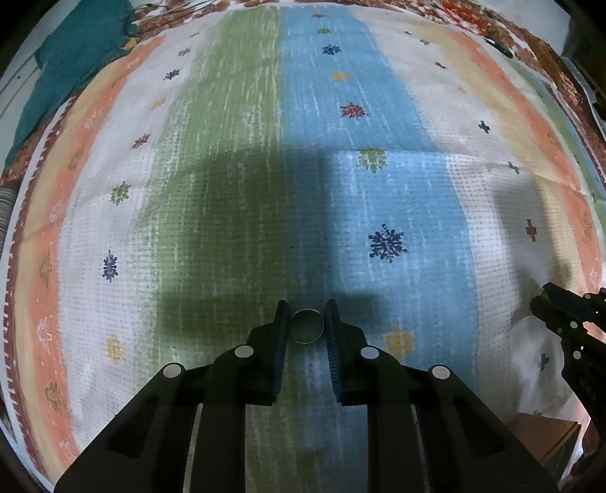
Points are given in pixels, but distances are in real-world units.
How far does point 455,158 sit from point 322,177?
0.109 m

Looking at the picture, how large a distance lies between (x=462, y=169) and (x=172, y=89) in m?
0.284

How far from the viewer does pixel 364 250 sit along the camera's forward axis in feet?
0.427

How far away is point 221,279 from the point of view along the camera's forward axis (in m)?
0.125

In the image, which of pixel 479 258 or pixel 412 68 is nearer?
pixel 479 258

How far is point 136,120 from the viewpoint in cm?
17.0

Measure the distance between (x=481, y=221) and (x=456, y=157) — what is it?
2.12 inches

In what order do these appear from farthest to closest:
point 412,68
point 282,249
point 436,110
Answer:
point 412,68, point 436,110, point 282,249

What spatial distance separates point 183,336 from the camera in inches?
4.50

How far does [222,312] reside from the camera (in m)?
0.120

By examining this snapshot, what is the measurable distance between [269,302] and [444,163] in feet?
0.506

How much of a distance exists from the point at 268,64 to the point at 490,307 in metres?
0.285

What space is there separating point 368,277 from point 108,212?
19.5 cm

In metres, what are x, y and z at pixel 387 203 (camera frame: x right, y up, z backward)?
(0.052, 0.027, -0.138)

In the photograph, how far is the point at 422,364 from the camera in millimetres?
111

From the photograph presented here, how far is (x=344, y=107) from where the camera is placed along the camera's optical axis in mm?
164

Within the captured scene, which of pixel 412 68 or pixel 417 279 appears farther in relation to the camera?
pixel 412 68

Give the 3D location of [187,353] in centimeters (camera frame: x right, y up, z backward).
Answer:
(-6.6, -6.0, -11.1)

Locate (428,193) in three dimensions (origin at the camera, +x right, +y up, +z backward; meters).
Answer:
(0.083, 0.036, -0.138)

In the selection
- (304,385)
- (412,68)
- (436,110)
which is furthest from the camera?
(412,68)

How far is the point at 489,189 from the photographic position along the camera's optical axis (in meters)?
0.137

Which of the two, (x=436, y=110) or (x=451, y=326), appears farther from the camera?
(x=436, y=110)

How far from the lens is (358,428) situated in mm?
101
